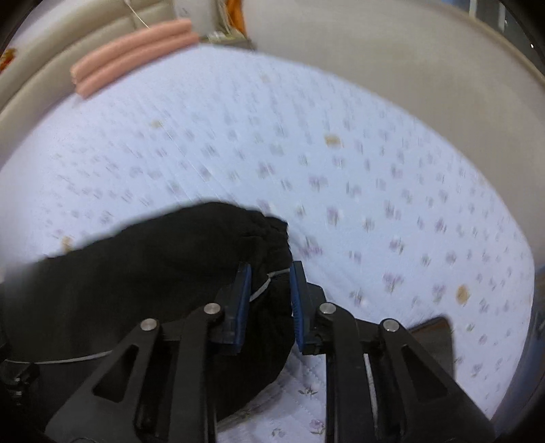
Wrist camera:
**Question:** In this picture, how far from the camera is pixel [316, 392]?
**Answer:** The camera is 10.4 cm from pixel [316, 392].

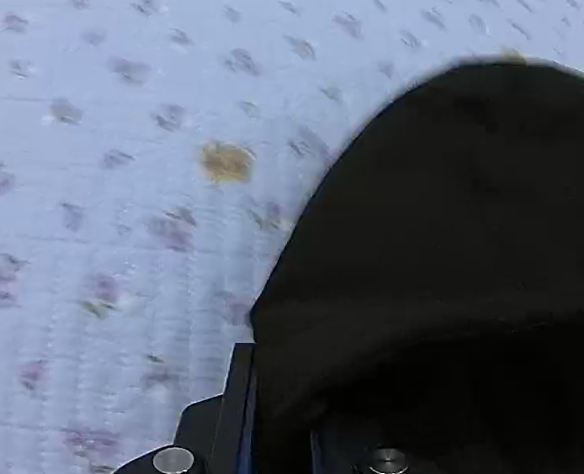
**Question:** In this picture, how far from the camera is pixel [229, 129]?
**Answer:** The camera is 23.5 cm from pixel [229, 129].

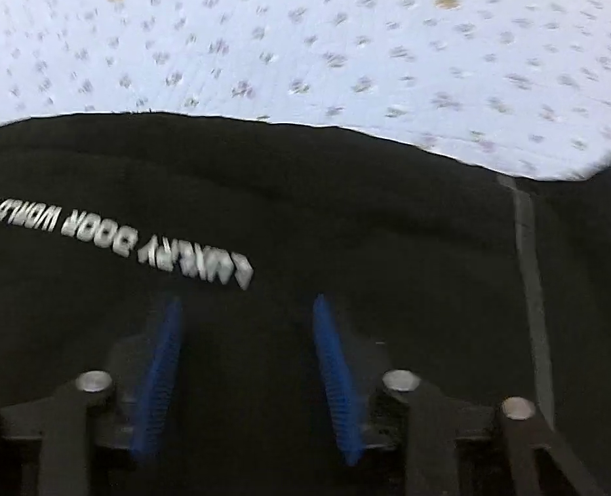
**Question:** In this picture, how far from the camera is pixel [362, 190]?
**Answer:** The camera is 17.8 cm from pixel [362, 190].

